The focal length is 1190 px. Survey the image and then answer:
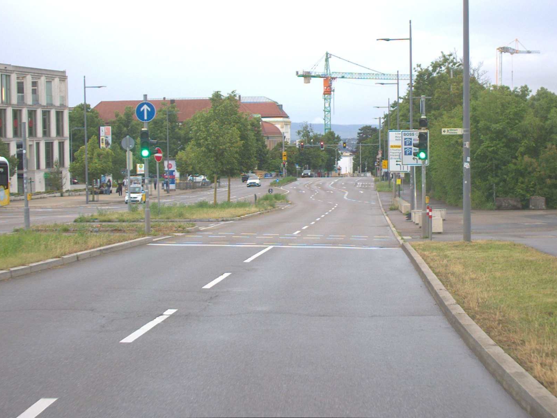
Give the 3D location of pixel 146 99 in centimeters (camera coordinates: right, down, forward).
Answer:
(-389, -321, 3509)

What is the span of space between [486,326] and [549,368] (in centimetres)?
260

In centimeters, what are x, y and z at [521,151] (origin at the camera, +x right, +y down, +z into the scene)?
(1376, -324, 6766)

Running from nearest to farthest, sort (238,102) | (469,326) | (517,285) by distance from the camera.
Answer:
1. (469,326)
2. (517,285)
3. (238,102)

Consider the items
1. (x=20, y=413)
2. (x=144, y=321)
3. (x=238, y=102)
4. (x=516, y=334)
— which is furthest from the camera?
(x=238, y=102)

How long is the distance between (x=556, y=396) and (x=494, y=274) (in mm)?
10568

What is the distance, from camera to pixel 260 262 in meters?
22.5

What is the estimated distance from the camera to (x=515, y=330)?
1169 centimetres

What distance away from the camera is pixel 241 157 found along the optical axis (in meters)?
68.5

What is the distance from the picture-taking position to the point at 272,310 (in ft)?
46.2

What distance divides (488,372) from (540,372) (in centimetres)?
71

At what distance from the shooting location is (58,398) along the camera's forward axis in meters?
8.27

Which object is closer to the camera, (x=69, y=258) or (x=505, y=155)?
(x=69, y=258)

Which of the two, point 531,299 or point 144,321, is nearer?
point 144,321

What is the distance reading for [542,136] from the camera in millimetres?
67600

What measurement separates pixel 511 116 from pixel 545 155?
11.0 feet

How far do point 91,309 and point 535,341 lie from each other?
5.49 meters

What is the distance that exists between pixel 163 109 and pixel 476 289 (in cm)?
2074

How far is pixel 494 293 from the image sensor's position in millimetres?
15197

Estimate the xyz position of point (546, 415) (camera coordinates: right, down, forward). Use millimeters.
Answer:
(1768, 1349, 7886)

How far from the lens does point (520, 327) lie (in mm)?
11930

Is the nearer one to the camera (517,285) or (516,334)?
(516,334)

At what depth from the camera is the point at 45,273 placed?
1898 cm
